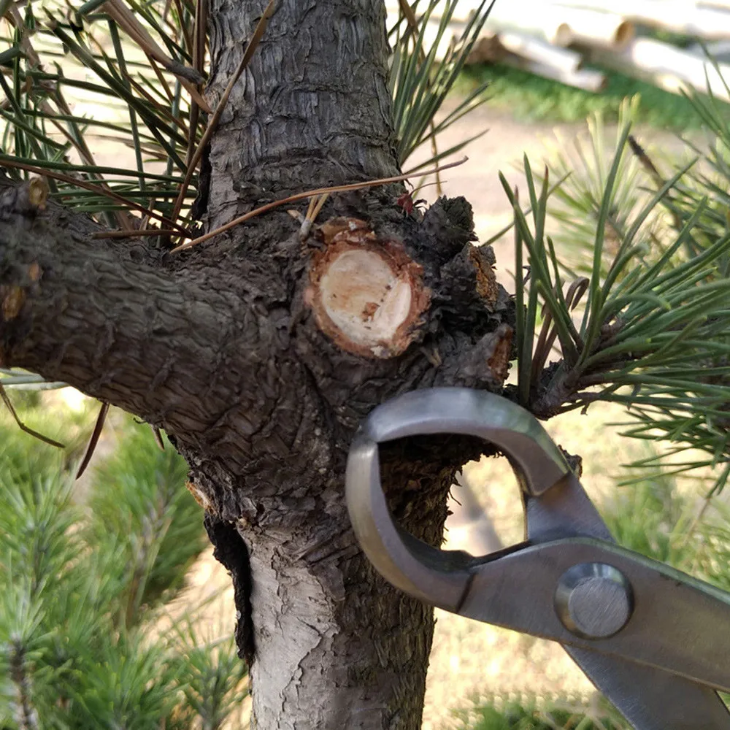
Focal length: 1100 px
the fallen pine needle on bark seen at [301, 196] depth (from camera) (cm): 17.2
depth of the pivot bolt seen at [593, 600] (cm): 17.0
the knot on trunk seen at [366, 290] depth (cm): 16.9
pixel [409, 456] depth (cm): 16.7
